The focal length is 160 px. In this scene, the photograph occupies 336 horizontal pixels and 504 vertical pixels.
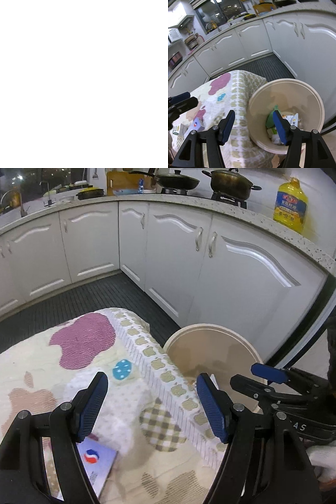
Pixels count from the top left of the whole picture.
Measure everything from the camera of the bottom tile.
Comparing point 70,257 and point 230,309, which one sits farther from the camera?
point 70,257

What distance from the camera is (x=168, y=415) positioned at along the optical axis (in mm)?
194

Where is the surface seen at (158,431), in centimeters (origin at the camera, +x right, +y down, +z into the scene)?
(-1.0, 12.2, 17.9)

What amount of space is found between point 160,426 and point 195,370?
0.37 metres

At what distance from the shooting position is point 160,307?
3.402 ft

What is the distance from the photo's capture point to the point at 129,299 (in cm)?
114.3

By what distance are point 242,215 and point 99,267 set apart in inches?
48.46

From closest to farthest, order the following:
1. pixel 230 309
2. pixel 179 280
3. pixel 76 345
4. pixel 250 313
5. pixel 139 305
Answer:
1. pixel 76 345
2. pixel 250 313
3. pixel 230 309
4. pixel 179 280
5. pixel 139 305

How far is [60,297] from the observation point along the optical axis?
1085 millimetres

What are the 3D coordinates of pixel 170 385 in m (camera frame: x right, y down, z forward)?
(0.005, 0.072, 0.222)

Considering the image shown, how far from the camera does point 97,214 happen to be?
0.85 metres

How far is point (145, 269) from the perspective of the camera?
1016mm

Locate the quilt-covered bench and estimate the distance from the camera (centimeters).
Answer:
(33, 374), 19.0 centimeters

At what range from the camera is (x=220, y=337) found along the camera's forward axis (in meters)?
0.43

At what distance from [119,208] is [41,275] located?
0.82 metres

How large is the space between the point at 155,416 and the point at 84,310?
105.3 cm

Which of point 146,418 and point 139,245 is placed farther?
point 139,245

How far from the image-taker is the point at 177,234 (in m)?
0.63
